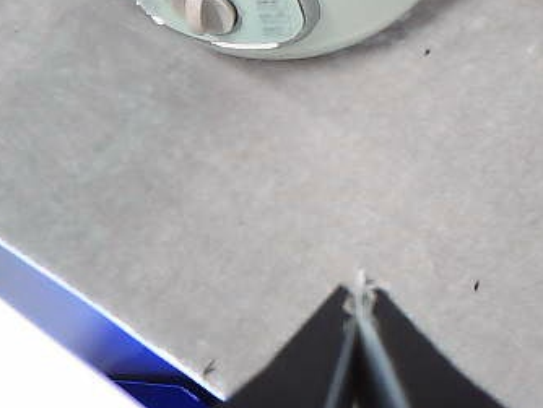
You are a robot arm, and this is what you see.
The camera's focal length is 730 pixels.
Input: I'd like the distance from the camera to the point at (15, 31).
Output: ~54.1 cm
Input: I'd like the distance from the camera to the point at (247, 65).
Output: ~50.1 cm
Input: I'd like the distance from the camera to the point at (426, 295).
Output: ~42.5 cm
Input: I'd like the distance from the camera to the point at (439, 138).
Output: ~45.8 cm
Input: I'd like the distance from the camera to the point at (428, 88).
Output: ~47.2 cm
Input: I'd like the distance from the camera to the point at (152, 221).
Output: ~47.2 cm
